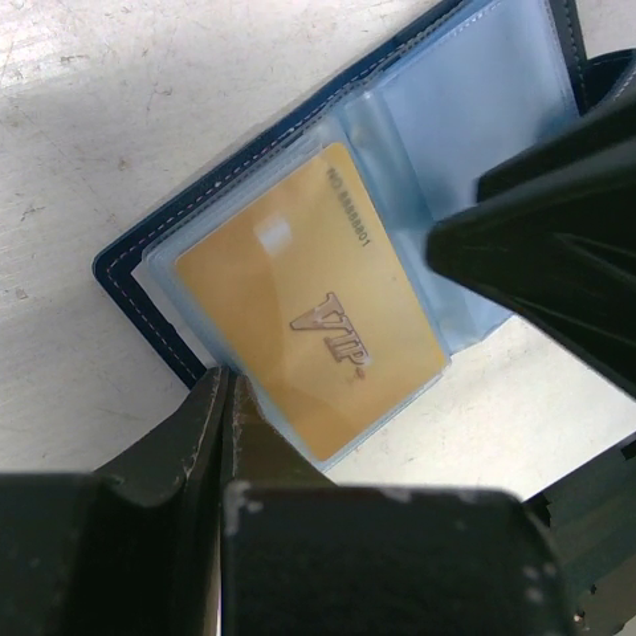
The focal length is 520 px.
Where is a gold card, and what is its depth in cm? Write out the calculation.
Position in the image: (302, 284)
Opposite edges: (243, 364), (396, 253)
Size in pixels = √((396 − 243)² + (364 − 253)²) = 189 px
Physical size ≈ 5.5 cm
Distance from the camera = focal length × physical size ÷ size in pixels = 520 × 5.5 ÷ 189 = 15.1 cm
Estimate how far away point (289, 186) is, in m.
0.132
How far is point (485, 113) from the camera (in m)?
0.146
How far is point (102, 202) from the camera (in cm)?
12.6
